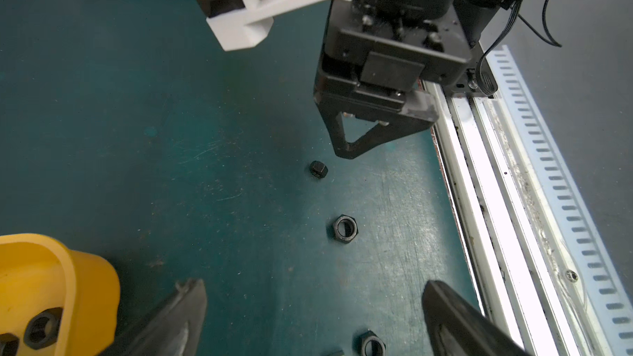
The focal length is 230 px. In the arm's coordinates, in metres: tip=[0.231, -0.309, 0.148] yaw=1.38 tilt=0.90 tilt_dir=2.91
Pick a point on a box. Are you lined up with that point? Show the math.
Box: pixel (38, 276)
Going straight down, the gripper lands at: (308, 282)
Gap right in the image ≈ -0.242 m
Gap up in the image ≈ 0.006 m
Image right, in the arm's axes = (cos(yaw), sin(yaw)) = (cos(1.38), sin(1.38)) = (0.190, 0.982)
Image up, in the arm's axes = (-sin(yaw), cos(yaw)) = (-0.982, 0.190)
Move = gap right · image right + gap up · image up = -0.242 · (0.190, 0.982) + 0.006 · (-0.982, 0.190) = (-0.052, -0.237) m
Goal = tip + move = (0.231, -0.309) + (-0.052, -0.237) = (0.179, -0.546) m
Length of the move = √((-0.052)² + (-0.237)²) = 0.243 m
Lined up (within 0.02 m)? 0.243 ≥ 0.02, so no
